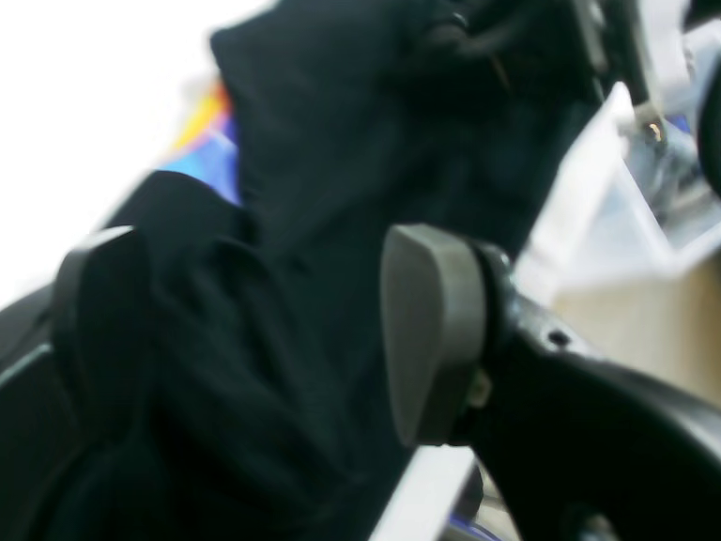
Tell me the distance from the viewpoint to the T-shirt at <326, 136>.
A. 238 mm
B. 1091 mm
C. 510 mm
A

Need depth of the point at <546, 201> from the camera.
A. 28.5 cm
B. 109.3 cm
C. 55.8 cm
A

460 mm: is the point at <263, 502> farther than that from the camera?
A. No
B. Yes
A

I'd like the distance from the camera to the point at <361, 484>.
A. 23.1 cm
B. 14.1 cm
A

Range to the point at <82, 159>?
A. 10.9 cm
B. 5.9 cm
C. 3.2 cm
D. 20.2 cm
D

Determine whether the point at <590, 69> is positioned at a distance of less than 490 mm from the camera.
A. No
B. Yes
B

